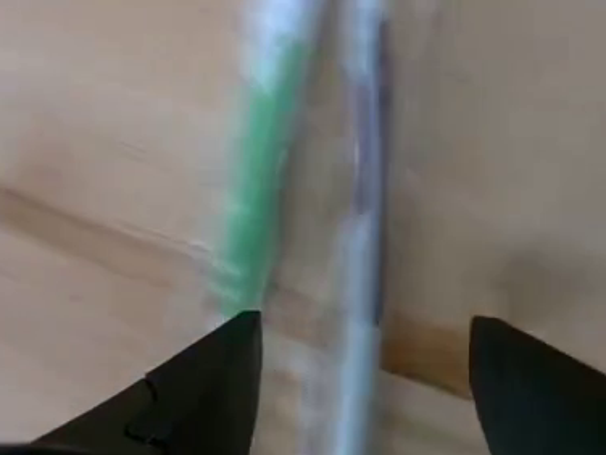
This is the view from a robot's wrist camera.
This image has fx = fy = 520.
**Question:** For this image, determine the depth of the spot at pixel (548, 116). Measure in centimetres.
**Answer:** Approximately 11.1 cm.

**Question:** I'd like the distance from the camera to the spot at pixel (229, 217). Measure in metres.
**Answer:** Estimated at 0.127 m.

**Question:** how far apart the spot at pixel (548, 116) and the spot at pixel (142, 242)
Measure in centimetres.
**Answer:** Roughly 10.0 cm.

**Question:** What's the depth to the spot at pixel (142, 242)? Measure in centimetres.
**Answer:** 13.3 cm, roughly.

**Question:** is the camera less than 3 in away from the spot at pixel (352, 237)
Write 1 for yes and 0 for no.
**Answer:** 0

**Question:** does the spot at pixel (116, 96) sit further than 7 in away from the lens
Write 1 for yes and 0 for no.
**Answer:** 0

